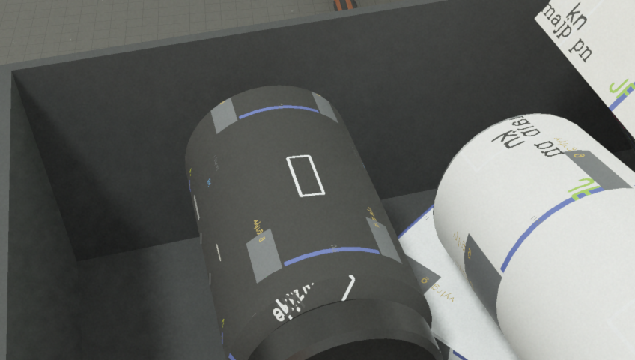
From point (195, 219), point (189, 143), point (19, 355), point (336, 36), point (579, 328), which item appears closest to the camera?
point (579, 328)

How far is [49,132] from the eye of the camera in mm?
351

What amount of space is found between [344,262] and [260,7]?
370 millimetres

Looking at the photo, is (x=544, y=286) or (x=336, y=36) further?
(x=336, y=36)

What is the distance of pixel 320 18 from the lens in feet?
1.145

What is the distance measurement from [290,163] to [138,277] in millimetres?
156

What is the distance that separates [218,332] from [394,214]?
113mm

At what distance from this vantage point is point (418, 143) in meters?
0.413

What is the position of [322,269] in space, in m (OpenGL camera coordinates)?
(0.001, -0.026, -0.240)

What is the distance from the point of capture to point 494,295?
25.1 cm

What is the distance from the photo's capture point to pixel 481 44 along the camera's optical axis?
38.0 centimetres

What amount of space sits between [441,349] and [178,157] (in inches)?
6.08

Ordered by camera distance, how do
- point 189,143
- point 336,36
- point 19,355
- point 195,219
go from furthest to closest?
point 195,219 > point 336,36 > point 189,143 > point 19,355

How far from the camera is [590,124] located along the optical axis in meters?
0.436

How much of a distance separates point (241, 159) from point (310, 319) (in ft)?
0.242

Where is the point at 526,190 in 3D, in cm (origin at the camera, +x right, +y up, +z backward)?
(6.4, -0.3, -25.1)

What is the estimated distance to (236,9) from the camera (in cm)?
57.8

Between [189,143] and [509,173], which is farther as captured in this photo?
[189,143]

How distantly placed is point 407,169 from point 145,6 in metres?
0.262

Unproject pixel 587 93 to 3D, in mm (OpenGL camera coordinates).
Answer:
(139, 45, -420)

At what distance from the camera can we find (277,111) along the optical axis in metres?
0.297

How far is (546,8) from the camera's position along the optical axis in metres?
0.336

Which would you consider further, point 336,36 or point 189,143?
point 336,36
